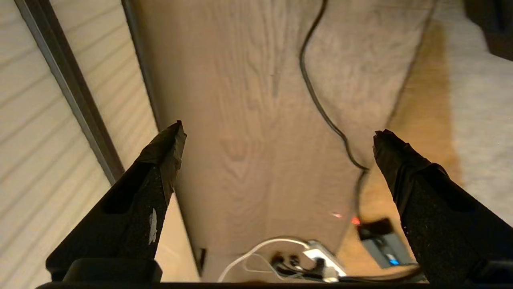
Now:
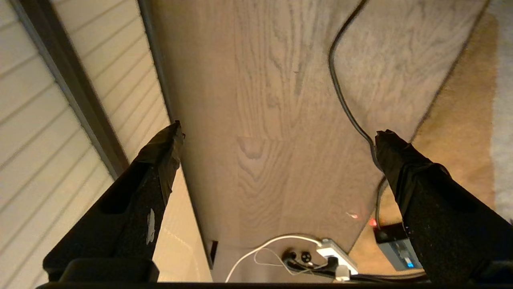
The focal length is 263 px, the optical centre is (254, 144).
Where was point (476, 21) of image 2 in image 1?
[425, 27]
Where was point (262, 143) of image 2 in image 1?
[245, 144]
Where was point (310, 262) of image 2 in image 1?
[299, 266]
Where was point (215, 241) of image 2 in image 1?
[203, 249]
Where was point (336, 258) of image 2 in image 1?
[323, 260]
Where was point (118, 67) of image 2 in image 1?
[107, 66]
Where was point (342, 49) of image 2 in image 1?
[312, 53]
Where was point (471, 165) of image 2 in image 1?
[438, 159]
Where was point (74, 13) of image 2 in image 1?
[68, 16]
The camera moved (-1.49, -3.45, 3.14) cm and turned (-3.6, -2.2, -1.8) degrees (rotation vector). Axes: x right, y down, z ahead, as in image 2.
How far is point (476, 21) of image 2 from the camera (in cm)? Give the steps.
Same point in image 1: (425, 27)
Lens distortion: small
Without the rotation = (425, 27) rotated by (3.6, 2.2, 1.8) degrees = (449, 9)
Disparity in x = 449 - 476 = -27 px
Pixels from centre = 449 - 254 = 195 px
Depth = (focal length × move right - pixels from centre × move ahead) / disparity = (263 × (-1.49) - 195 × 3.14) / (-27) = (-391.87 - 612.3) / (-27) = -1004.17 / (-27) = 37.2 cm
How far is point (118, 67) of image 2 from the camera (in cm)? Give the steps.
Same point in image 1: (107, 66)
Lens distortion: small
Without the rotation = (107, 66) rotated by (3.6, 2.2, 1.8) degrees = (120, 45)
Disparity in y = 45 - 67 = -22 px
Pixels from centre = 45 - 144 = -99 px
Depth = (focal length × move down - pixels from centre × move ahead) / disparity = (263 × (-3.45) - (-99) × 3.14) / (-22) = (-907.35 - (-310.86)) / (-22) = -596.49 / (-22) = 27.1 cm
